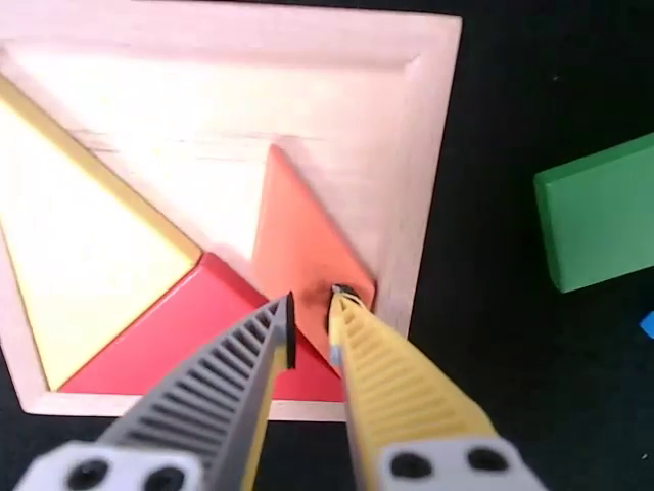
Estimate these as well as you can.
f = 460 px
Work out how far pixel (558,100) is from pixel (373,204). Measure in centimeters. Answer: They're about 5 centimeters apart.
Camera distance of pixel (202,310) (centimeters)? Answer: Estimated at 13 centimeters.
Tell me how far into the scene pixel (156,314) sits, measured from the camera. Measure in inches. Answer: 5 inches.
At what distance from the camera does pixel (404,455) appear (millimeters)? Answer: Somewhere near 73 millimeters.
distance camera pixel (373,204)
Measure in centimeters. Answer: Somewhere near 12 centimeters.
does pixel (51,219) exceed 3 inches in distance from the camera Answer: yes
